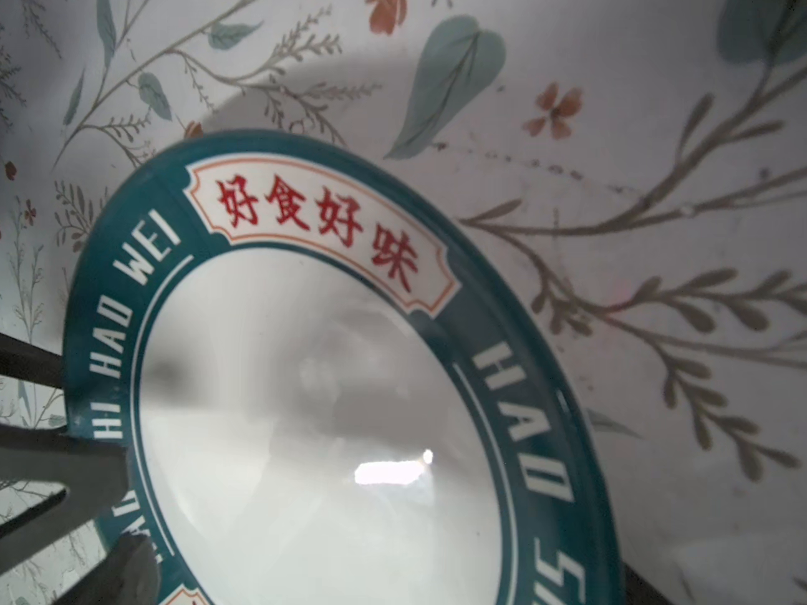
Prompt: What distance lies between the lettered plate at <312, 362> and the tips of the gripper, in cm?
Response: Approximately 4.6 centimetres.

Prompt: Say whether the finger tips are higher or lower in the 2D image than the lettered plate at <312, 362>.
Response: Lower.

